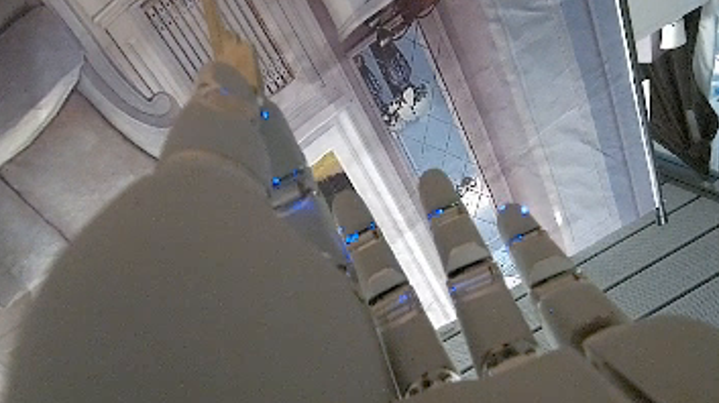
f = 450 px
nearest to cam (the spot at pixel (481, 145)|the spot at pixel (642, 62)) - The spot at pixel (481, 145).
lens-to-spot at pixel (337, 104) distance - 0.8m.
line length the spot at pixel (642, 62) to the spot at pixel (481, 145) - 1.7m.
